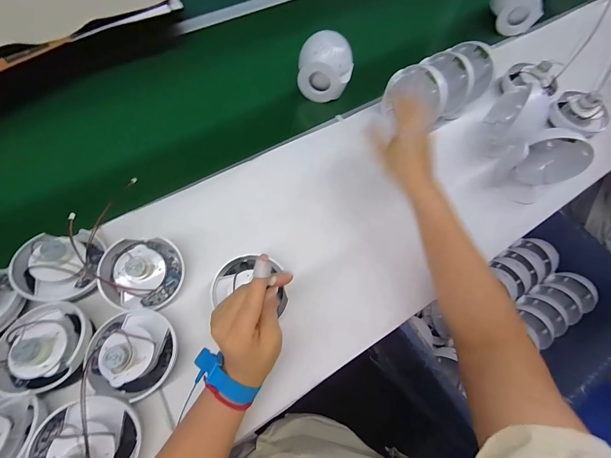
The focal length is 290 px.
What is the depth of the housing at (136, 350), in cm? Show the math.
Edge pixels: (84, 358), (176, 357)
Real span: about 11.6 cm
Apparent span = sqrt((176 - 84)^2 + (358 - 357)^2) = 92 px
Distance from the camera = focal length * real span / apparent span = 290 * 11.6 / 92 = 36.6 cm
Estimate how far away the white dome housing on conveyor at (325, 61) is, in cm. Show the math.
Edge pixels: (324, 29), (324, 103)
Real span: about 15.0 cm
Apparent span = 103 - 29 = 74 px
Distance from the camera = focal length * real span / apparent span = 290 * 15.0 / 74 = 58.8 cm
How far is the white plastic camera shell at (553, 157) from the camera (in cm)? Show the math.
Edge pixels: (513, 174), (593, 148)
Real span: about 14.8 cm
Apparent span = sqrt((593 - 513)^2 + (174 - 148)^2) = 84 px
Distance from the camera = focal length * real span / apparent span = 290 * 14.8 / 84 = 51.1 cm
